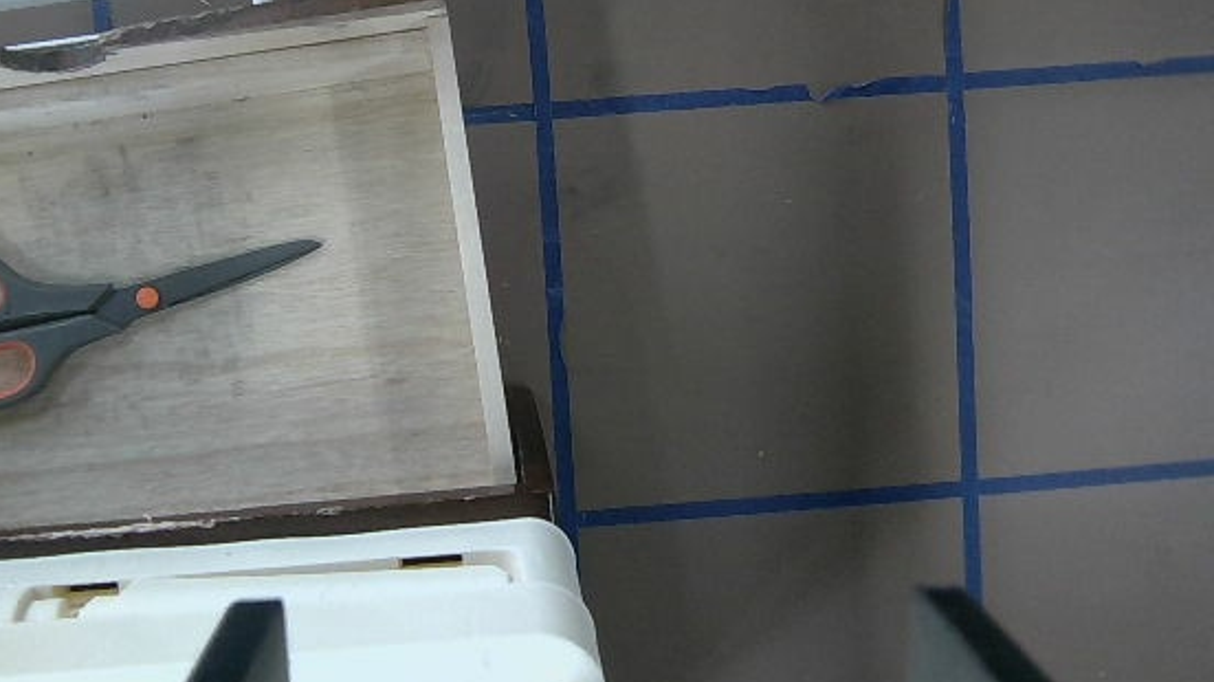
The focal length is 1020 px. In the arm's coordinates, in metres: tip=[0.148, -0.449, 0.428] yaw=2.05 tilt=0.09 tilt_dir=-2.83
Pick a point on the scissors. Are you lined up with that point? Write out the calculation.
Scissors: pixel (9, 326)
Going straight down, the gripper lands at: (528, 336)
Error right in the image: about -0.238 m
Error up in the image: about 0.020 m
Image right, in the arm's axes = (cos(yaw), sin(yaw)) = (cos(2.05), sin(2.05)) = (-0.461, 0.887)
Image up, in the arm's axes = (-sin(yaw), cos(yaw)) = (-0.887, -0.461)
Move = error right * image right + error up * image up = -0.238 * (-0.461, 0.887) + 0.020 * (-0.887, -0.461) = (0.092, -0.220) m
Goal = tip + move = (0.148, -0.449) + (0.092, -0.220) = (0.240, -0.669) m
Length of the move = sqrt(0.092^2 + (-0.220)^2) = 0.238 m
Lined up (within 0.02 m)? 0.238 >= 0.02, so no
